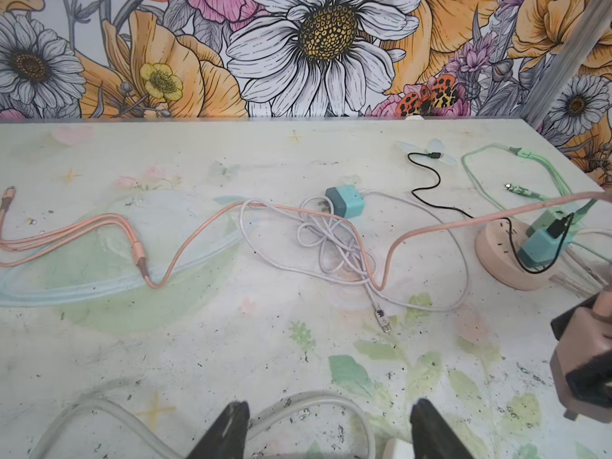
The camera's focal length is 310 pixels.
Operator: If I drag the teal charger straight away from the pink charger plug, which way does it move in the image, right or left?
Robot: Left.
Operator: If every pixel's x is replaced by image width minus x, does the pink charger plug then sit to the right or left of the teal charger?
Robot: Left.
